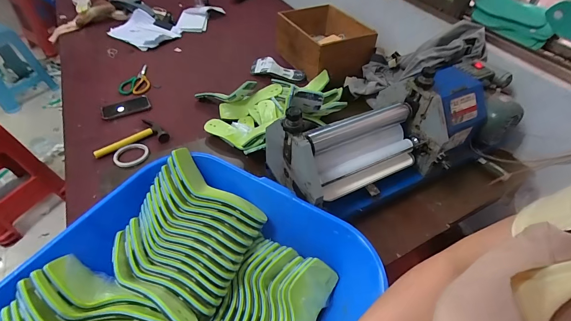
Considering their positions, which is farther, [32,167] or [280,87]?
[32,167]

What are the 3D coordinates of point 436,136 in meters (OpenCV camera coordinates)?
(0.357, -0.058, 0.692)

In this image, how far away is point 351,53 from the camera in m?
1.100

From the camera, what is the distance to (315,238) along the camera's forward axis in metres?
0.565

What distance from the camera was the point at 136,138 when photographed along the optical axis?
0.868 metres

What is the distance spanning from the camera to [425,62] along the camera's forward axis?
2.883ft

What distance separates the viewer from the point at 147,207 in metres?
0.554

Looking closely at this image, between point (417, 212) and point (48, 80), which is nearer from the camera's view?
point (417, 212)

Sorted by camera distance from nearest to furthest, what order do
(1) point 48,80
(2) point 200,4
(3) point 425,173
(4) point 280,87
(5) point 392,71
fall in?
1. (3) point 425,173
2. (4) point 280,87
3. (5) point 392,71
4. (2) point 200,4
5. (1) point 48,80

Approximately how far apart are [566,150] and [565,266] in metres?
0.828

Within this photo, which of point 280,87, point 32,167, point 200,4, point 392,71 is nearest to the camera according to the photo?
point 280,87

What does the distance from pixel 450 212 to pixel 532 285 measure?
0.646 m

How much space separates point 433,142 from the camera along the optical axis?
2.277 ft

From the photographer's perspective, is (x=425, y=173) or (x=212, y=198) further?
(x=425, y=173)

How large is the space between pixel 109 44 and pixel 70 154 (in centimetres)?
61.6

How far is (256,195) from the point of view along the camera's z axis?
59.2 centimetres

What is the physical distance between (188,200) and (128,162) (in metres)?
0.390

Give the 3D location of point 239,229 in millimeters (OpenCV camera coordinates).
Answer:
(-86, 128, 542)

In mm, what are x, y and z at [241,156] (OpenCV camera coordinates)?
(-128, -12, 856)

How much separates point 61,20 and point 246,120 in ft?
3.851

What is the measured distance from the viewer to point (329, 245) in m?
0.556

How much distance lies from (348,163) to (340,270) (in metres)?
0.246

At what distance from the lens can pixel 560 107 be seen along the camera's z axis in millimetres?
768
